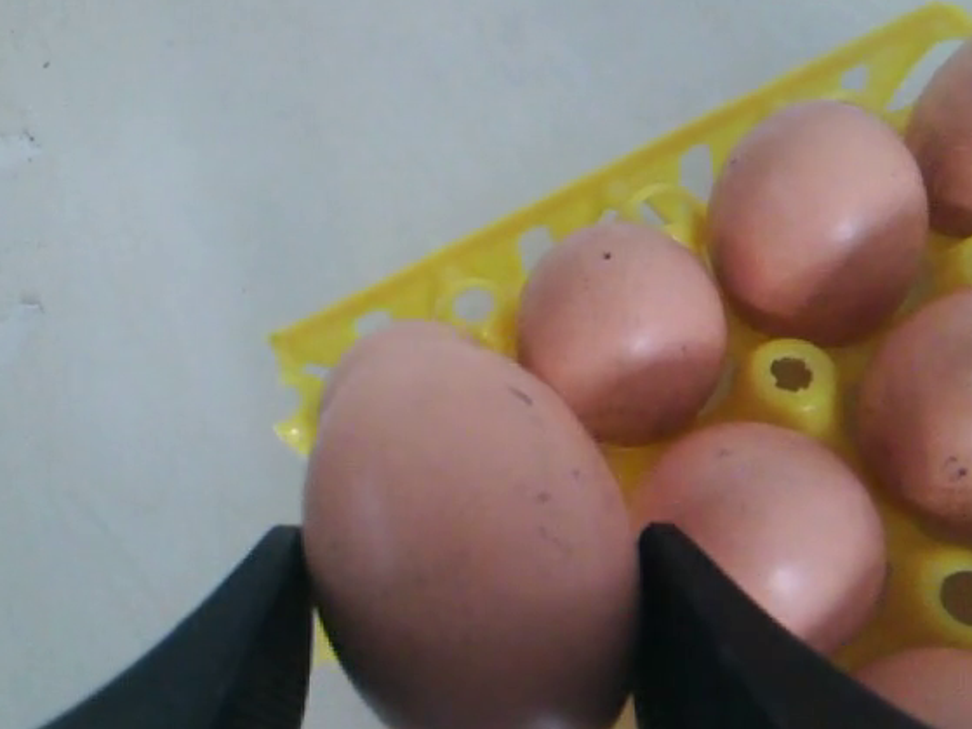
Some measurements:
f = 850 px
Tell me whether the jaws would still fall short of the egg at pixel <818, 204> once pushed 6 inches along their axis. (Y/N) N
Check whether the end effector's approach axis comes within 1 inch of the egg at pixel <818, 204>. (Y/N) N
